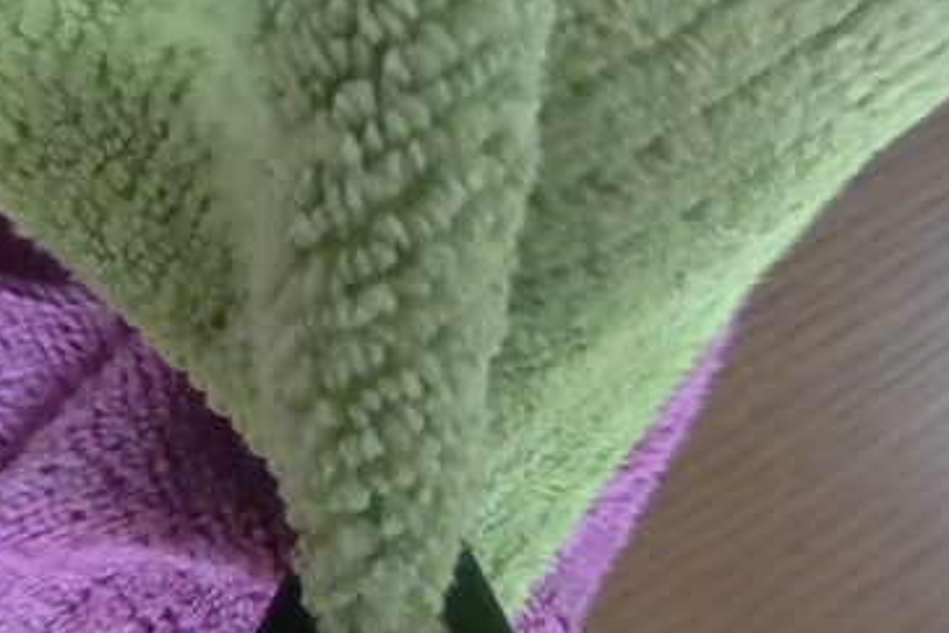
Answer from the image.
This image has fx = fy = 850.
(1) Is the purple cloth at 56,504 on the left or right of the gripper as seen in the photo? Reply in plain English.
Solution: To bring the tool in line with the purple cloth at 56,504, nudge it left.
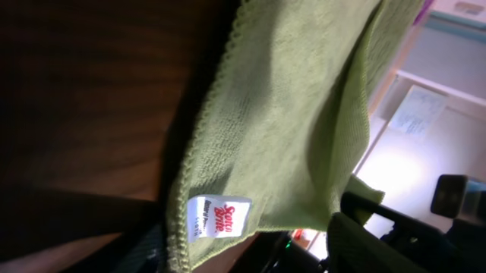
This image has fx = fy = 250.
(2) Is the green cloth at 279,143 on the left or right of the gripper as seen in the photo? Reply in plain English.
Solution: To bring the tool in line with the green cloth at 279,143, nudge it right.
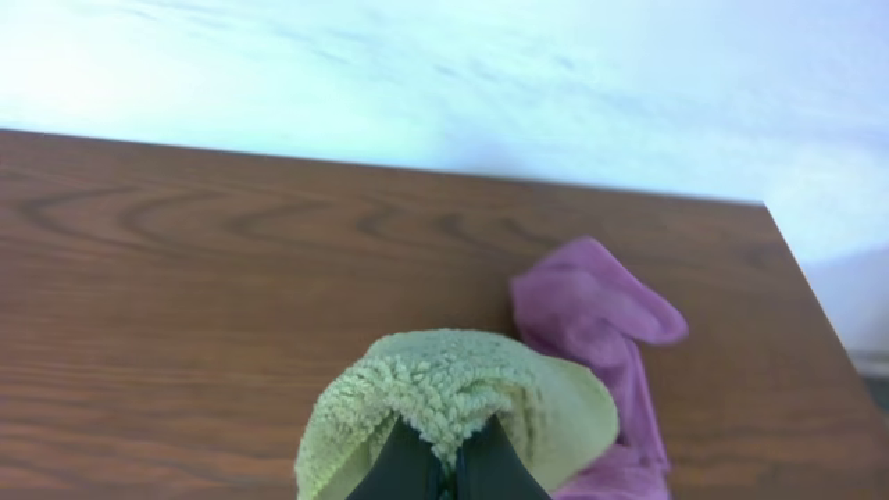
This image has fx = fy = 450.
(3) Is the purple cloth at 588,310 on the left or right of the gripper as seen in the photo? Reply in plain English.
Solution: To bring the tool in line with the purple cloth at 588,310, nudge it right.
